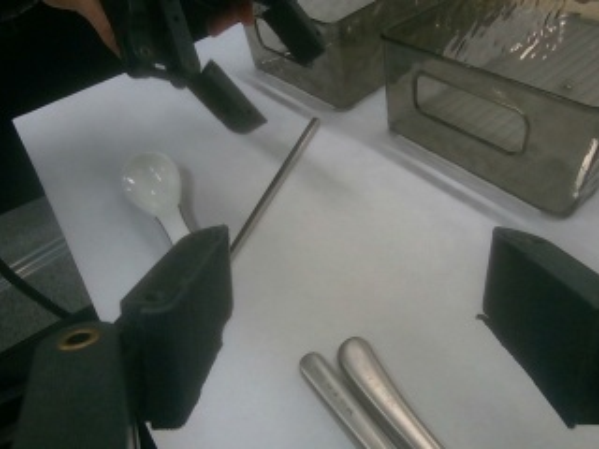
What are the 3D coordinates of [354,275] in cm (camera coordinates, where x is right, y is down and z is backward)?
(3.3, 3.0, -23.8)

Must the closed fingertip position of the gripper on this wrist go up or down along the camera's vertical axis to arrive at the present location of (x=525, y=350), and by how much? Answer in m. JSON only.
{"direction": "down", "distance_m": 0.021}

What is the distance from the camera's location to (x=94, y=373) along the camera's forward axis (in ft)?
0.193

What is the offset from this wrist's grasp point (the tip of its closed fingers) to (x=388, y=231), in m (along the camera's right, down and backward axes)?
(0.041, -0.002, -0.144)

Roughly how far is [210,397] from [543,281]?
0.176 m

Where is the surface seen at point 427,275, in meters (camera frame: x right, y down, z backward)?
(0.073, 0.029, -0.227)

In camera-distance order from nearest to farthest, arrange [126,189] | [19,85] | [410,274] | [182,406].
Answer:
1. [182,406]
2. [410,274]
3. [126,189]
4. [19,85]

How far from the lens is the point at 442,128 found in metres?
0.269

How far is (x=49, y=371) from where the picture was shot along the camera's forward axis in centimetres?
6.0

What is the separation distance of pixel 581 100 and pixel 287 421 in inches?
12.32

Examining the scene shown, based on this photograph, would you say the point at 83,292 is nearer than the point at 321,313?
No

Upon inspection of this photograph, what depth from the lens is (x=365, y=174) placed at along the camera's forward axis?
0.965ft

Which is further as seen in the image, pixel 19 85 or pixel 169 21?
pixel 19 85

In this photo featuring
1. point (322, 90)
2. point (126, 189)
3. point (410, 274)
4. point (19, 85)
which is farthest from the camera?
point (19, 85)

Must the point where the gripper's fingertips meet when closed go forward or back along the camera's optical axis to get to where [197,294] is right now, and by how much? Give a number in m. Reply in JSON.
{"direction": "back", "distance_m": 0.034}

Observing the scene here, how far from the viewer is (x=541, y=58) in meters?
0.349

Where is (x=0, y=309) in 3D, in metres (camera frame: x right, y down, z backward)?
(-0.800, 0.229, -1.129)

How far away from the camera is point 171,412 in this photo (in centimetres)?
7.2

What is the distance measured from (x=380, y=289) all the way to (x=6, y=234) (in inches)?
57.41

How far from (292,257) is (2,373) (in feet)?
0.833

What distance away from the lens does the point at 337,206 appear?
0.913 feet

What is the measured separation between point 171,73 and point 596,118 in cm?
20.8

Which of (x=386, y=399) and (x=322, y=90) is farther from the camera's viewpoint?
(x=322, y=90)

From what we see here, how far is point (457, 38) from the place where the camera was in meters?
0.319

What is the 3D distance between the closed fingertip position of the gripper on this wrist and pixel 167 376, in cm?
5.9

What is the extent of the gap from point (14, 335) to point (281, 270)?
3.641ft

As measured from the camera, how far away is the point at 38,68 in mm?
1049
